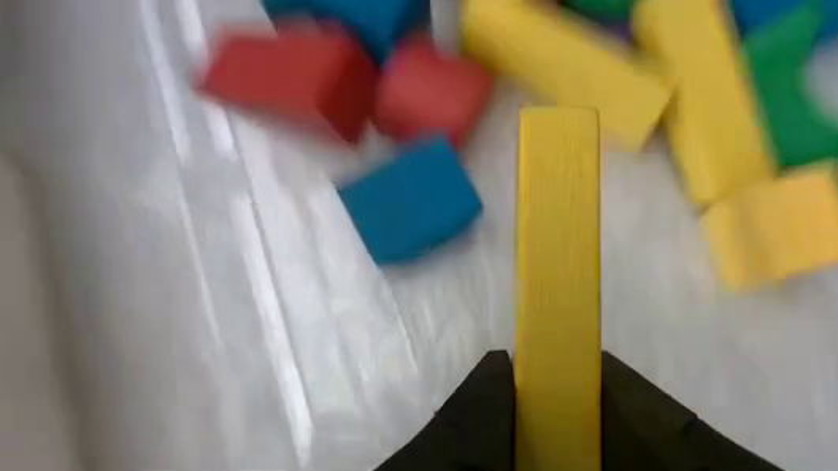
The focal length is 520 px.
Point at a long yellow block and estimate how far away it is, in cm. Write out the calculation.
Location: (556, 363)
Endpoints: (516, 323), (599, 323)
Apparent size = 599 − 516 = 83 px
Real size ≈ 1.4 cm
Distance from the camera = focal length × real size ÷ apparent size = 520 × 1.4 ÷ 83 = 8.8 cm
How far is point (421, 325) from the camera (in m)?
0.17
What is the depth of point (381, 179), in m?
0.16
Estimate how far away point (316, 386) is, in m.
0.17
